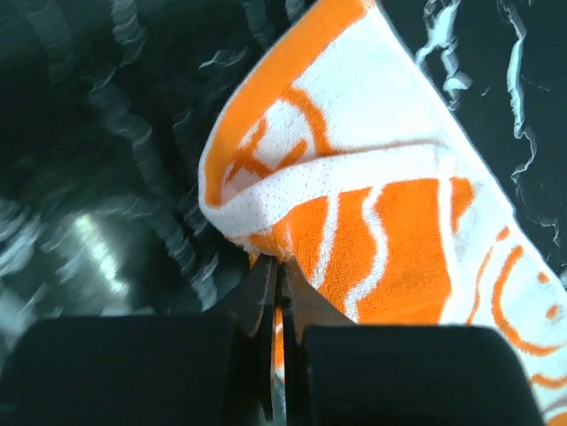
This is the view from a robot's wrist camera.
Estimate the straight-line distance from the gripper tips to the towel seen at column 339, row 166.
about 1.9 inches
